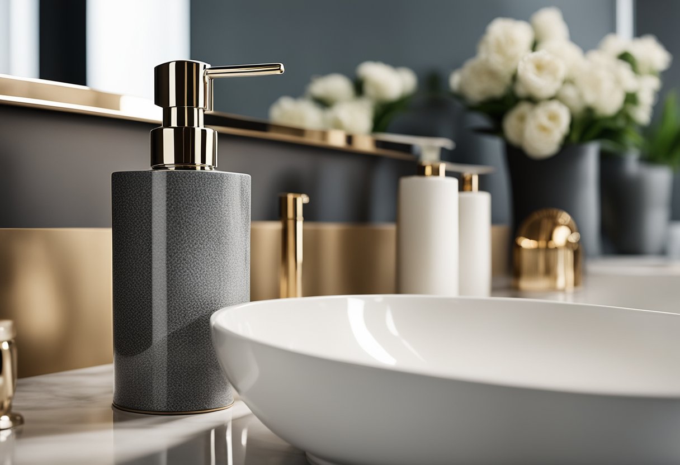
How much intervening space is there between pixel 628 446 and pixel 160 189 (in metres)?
0.29

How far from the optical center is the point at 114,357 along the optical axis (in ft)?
1.34

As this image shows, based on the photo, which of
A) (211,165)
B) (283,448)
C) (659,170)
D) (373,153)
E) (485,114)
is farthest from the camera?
(659,170)

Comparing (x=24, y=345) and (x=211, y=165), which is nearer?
(x=211, y=165)

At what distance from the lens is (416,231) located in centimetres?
71

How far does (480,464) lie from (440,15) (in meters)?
1.01

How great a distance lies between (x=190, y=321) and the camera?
397 mm

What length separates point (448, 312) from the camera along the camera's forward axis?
0.47m

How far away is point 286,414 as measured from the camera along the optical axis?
283mm

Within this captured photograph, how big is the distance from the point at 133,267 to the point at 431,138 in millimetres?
709

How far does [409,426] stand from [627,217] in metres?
1.47

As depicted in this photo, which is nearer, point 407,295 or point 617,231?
point 407,295

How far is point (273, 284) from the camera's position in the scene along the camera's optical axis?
0.70 metres

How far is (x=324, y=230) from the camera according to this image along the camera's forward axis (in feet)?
2.52

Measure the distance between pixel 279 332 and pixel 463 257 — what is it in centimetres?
42

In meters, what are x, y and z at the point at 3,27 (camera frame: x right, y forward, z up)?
(-0.28, 0.53, 0.17)

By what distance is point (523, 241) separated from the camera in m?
0.94

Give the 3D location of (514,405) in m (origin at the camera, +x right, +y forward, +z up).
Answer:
(0.06, 0.23, -0.06)

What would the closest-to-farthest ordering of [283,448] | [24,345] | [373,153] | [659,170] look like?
[283,448], [24,345], [373,153], [659,170]

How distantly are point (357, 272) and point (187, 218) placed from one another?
0.45m

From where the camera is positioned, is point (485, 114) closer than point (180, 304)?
No

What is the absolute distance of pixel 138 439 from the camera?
35 cm

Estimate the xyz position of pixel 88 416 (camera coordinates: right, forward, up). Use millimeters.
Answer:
(-155, 395, -113)
